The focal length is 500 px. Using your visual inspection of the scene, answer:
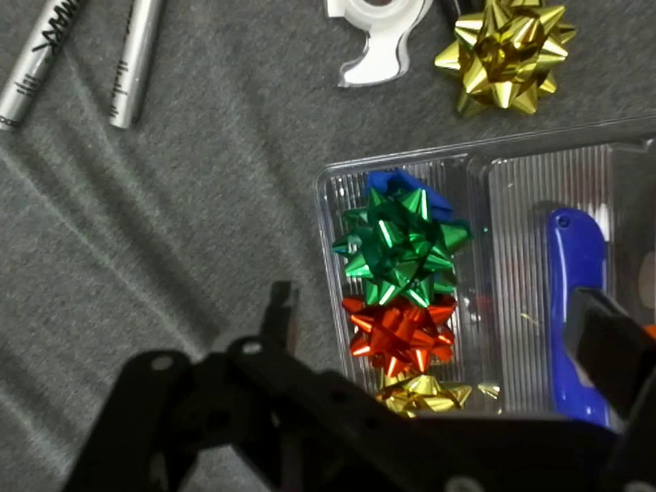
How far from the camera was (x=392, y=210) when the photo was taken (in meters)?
0.275

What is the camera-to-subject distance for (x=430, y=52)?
0.285 m

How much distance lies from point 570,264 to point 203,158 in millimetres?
210

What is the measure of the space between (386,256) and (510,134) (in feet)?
0.349

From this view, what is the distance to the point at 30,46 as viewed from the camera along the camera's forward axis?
10.35 inches

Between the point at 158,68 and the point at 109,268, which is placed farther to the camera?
the point at 109,268

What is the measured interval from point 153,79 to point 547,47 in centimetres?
21.3

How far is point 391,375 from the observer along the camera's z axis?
1.002 feet

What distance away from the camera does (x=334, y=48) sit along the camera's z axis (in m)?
0.281

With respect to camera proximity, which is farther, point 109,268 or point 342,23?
point 109,268

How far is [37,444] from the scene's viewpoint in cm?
33.3

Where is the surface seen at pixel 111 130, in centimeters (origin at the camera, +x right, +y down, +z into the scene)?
(-12.1, -6.5, 28.5)

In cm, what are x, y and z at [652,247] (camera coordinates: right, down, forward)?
(17.6, 0.1, 26.7)

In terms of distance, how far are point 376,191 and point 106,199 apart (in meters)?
0.156

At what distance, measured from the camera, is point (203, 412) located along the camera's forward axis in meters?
0.112

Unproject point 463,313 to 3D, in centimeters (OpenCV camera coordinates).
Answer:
(8.2, 4.1, 30.1)

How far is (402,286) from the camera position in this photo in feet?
0.928

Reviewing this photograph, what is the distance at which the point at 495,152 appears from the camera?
297 mm

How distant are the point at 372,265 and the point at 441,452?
212 mm

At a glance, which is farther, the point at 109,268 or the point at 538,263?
the point at 109,268

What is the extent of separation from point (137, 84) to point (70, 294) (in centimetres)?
13.3
